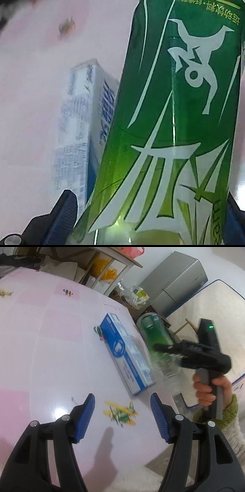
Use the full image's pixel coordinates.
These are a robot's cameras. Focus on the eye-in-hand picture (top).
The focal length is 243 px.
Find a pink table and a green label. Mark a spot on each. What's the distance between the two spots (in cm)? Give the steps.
Pink table: at (20, 61), depth ~ 38.8 cm
Green label: at (177, 107), depth ~ 9.2 cm
Offset across the image ~ 26.6 cm
Depth offset = 38.8 - 9.2 = 29.6 cm
Distance = sqrt(offset across the image**2 + depth offset**2) = sqrt(26.6**2 + 29.6**2) = 39.8 cm
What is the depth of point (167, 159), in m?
0.09
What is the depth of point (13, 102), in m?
0.33
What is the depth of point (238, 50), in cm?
10.6
